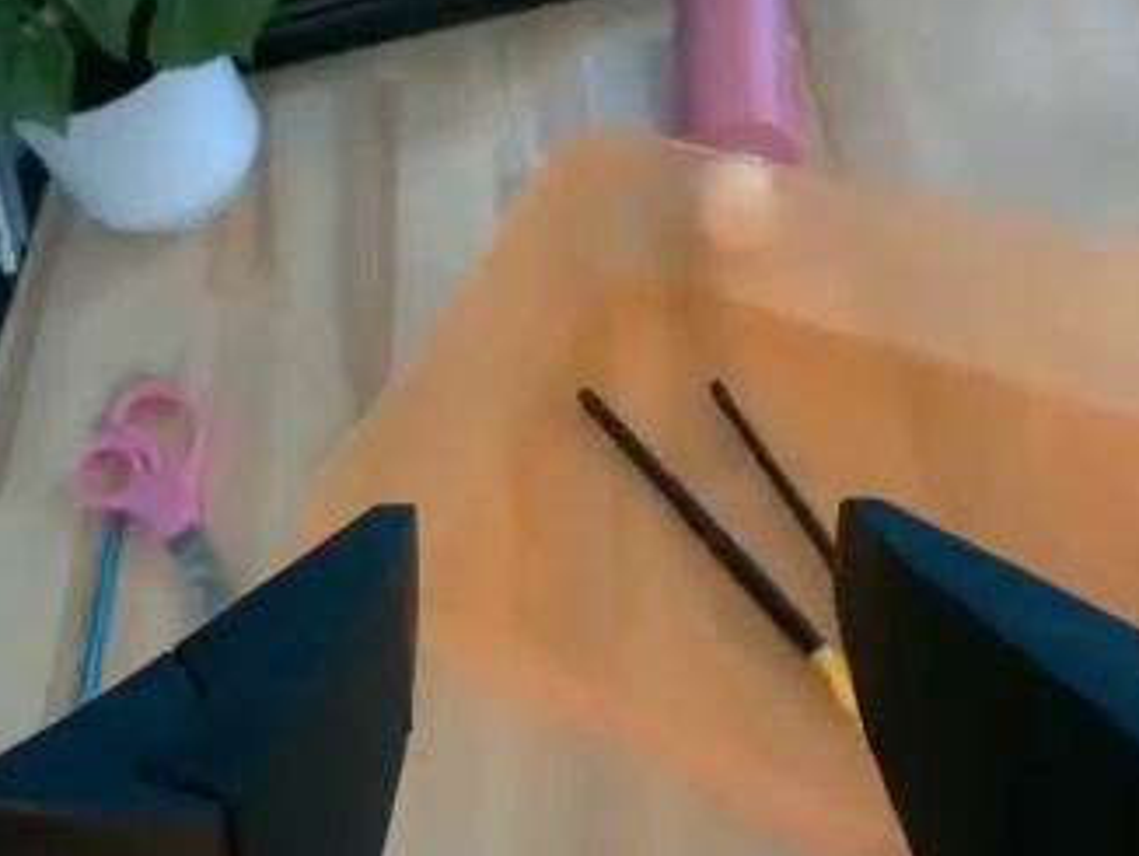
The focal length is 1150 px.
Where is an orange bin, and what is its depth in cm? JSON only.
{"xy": [1088, 393], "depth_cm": 37.5}
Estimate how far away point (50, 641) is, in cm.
41.0
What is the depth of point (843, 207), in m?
0.378
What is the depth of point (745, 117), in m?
0.427
